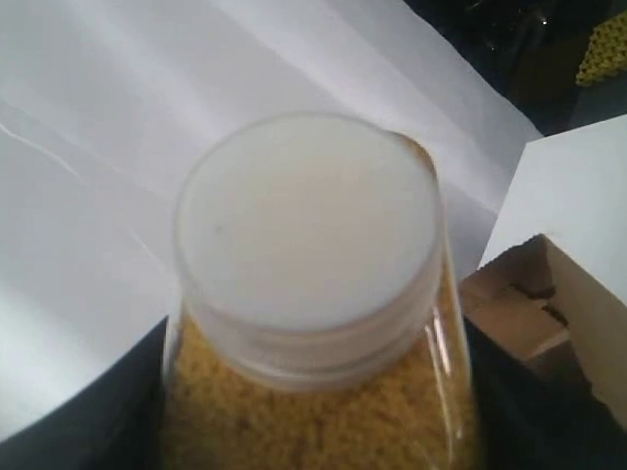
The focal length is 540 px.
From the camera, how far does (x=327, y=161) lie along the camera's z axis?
0.09 metres

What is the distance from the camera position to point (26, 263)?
1.649 feet

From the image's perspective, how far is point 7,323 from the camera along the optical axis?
491mm

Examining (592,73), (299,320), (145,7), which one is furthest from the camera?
(592,73)

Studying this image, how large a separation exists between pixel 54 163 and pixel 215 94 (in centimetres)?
19.1

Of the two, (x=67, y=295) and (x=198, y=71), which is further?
(x=198, y=71)

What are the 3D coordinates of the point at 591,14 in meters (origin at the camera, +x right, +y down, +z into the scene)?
(1.070, -0.849, 2.078)

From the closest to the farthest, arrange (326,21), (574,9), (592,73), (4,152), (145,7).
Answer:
(4,152)
(145,7)
(326,21)
(592,73)
(574,9)

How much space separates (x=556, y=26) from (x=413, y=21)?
5.825 ft

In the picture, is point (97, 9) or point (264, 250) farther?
point (97, 9)

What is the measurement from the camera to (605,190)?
23.59 inches

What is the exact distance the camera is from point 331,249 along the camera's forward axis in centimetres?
7.9

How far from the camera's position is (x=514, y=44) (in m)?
2.41

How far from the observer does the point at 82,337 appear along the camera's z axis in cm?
52.4

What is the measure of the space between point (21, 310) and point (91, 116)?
19.8cm

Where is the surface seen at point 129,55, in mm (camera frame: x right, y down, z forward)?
(-197, -192, 567)

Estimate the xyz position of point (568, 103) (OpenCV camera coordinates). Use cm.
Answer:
(87.4, -45.2, 186.6)

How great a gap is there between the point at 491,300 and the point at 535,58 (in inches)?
86.37

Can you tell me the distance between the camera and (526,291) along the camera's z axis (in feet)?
0.98

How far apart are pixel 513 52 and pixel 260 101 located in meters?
2.09

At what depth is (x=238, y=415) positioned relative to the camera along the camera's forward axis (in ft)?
0.25

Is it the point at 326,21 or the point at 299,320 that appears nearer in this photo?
the point at 299,320

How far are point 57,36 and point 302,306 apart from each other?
56.3 centimetres
